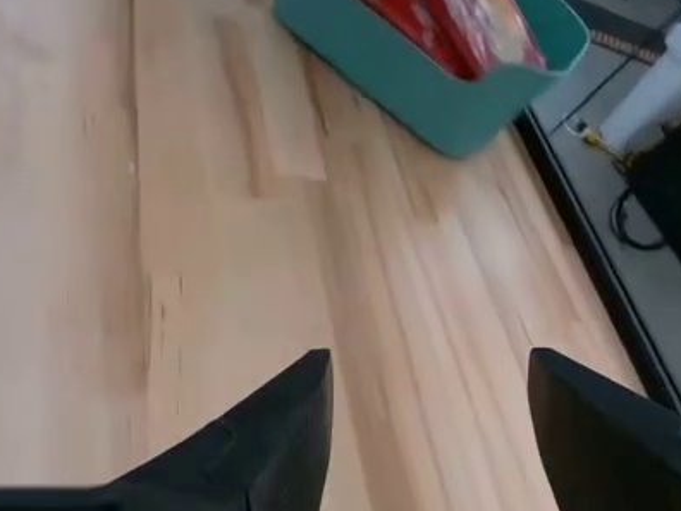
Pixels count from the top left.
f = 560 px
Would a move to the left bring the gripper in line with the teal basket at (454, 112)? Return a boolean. false
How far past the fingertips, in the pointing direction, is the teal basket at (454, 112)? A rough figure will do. Roughly 39 cm.
